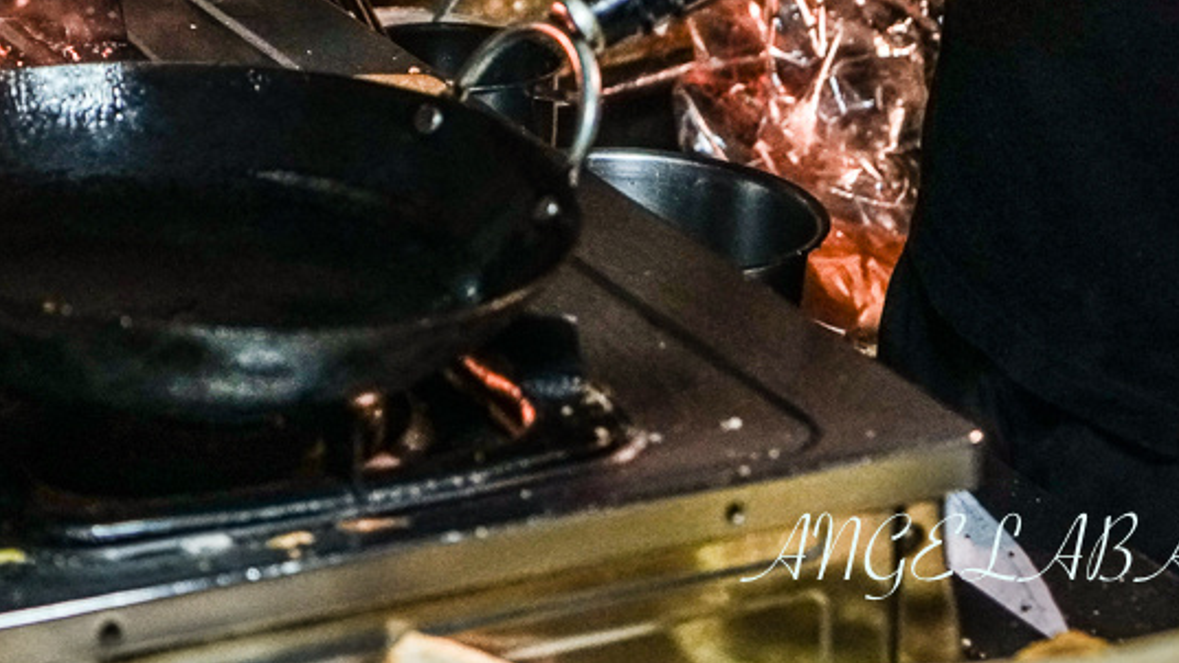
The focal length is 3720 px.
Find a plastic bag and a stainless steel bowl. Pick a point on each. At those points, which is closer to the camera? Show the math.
Plastic bag: pixel (828, 95), depth ≈ 202.4 cm
Stainless steel bowl: pixel (725, 211), depth ≈ 178.9 cm
Compare the depths: 178.9 < 202.4
Closer to the camera: stainless steel bowl
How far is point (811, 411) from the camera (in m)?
1.310
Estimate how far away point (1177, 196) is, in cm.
153.1
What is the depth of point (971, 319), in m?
1.597
